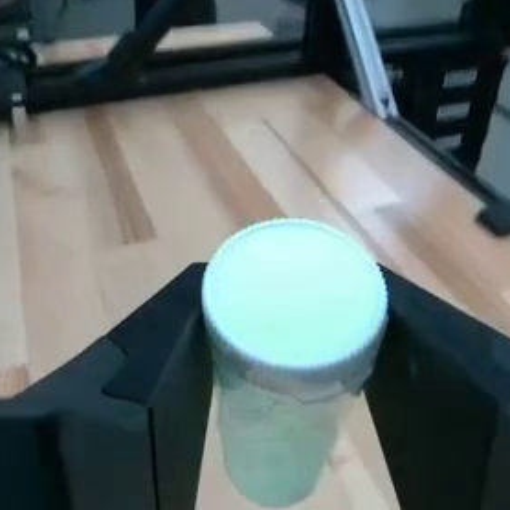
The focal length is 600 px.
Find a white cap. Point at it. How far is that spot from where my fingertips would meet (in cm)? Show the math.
Where the fingertips would meet: at (290, 288), depth: about 11.0 cm
White cap: at (294, 283), depth: about 8.7 cm
Ahead = object depth - fingertip depth = 8.7 - 11.0 = -2.3 cm
Right of the fingertips: about -0.2 cm
Down from the fingertips: about -0.5 cm
Total distance = sqrt(ahead^2 + right^2 + down^2) = sqrt((-2.3)^2 + (-0.2)^2 + (-0.5)^2) = 2.4 cm
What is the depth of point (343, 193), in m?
0.436
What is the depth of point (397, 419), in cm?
8.3
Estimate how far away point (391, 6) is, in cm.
344.0
